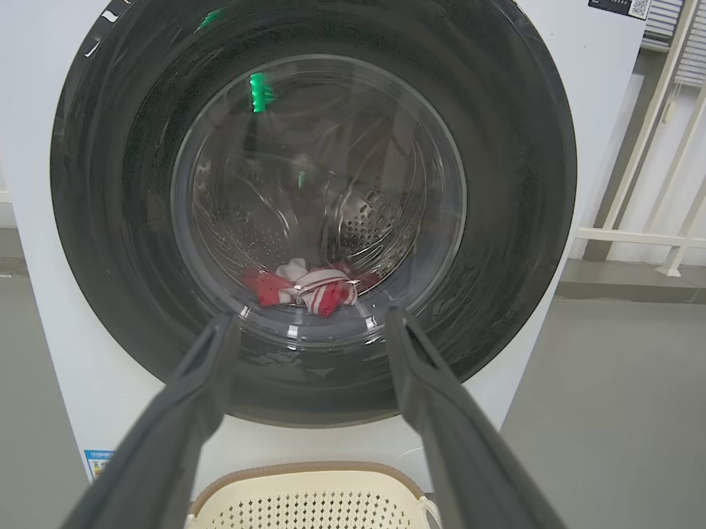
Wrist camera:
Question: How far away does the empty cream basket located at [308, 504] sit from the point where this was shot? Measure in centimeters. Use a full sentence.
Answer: From where the picture was taken, the empty cream basket located at [308, 504] is about 46.7 cm away.

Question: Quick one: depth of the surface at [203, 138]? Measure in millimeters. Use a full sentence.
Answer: Measured from the camera, the surface at [203, 138] is 319 mm away.

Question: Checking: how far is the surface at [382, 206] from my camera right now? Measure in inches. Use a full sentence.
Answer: Along the camera's viewing axis, the surface at [382, 206] is 16.3 in out.

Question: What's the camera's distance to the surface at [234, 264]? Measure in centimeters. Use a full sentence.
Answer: In camera coordinates, the surface at [234, 264] has a depth of 42.1 cm.

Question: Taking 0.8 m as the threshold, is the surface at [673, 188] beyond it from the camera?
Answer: yes

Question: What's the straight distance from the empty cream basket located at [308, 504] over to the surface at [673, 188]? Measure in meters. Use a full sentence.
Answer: The estimated distance from the surface at [673, 188] to the empty cream basket located at [308, 504] is 1.369 m.

